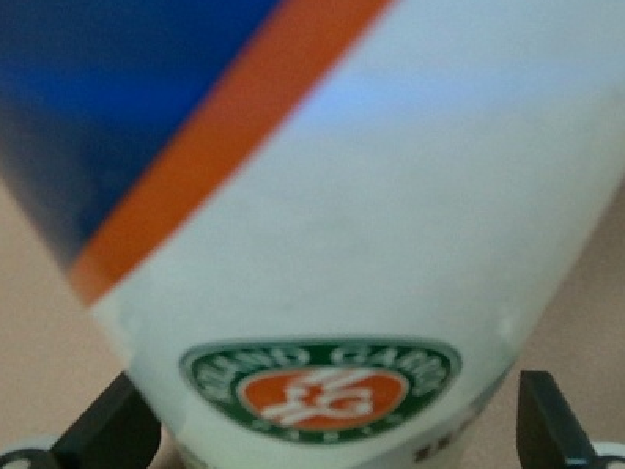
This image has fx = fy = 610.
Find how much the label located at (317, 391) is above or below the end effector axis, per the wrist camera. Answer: up: 4 cm
